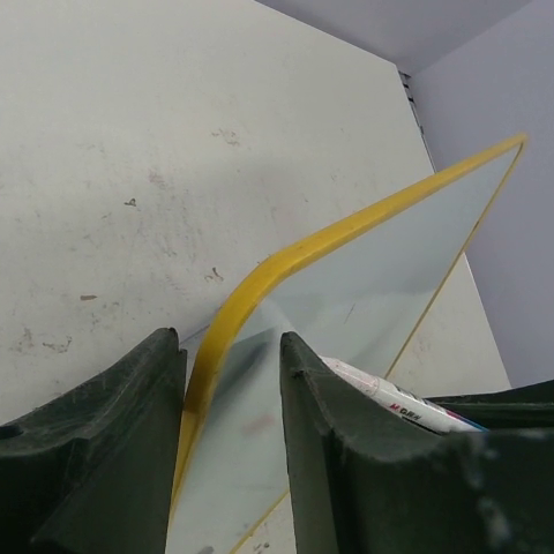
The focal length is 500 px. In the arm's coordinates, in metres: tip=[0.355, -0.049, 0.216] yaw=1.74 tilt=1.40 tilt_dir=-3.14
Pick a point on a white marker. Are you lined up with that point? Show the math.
White marker: pixel (433, 416)
Going straight down, the gripper lands at: (228, 340)
Error right in the picture ≈ 0.105 m
Error up in the picture ≈ -0.010 m
Picture right, in the arm's axes = (cos(yaw), sin(yaw)) = (cos(1.74), sin(1.74)) = (-0.168, 0.986)
Picture up, in the arm's axes = (-sin(yaw), cos(yaw)) = (-0.986, -0.168)
Move = error right × picture right + error up × picture up = 0.105 × (-0.168, 0.986) + (-0.010) × (-0.986, -0.168) = (-0.008, 0.105) m
Goal = tip + move = (0.355, -0.049) + (-0.008, 0.105) = (0.347, 0.056) m
Length of the move = √((-0.008)² + 0.105²) = 0.105 m
Lined up (within 0.02 m)? 0.105 ≥ 0.02, so no
